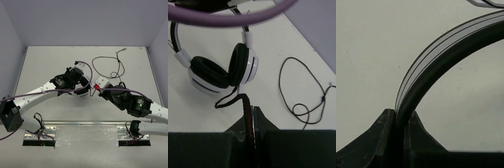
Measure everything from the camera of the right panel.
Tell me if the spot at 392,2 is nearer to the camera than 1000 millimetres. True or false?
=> true
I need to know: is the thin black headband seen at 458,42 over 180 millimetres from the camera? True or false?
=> false
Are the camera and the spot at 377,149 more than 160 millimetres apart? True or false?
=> false
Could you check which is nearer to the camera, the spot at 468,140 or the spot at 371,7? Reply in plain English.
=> The spot at 468,140, by the look of it.
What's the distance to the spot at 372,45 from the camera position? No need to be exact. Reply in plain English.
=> 425 millimetres, roughly.
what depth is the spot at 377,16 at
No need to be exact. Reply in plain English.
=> The camera is 421 millimetres from the spot at 377,16.
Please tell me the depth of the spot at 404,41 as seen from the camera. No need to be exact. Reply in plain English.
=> Approximately 391 millimetres.
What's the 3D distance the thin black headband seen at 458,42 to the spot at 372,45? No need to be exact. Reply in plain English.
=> My estimate is 330 millimetres.
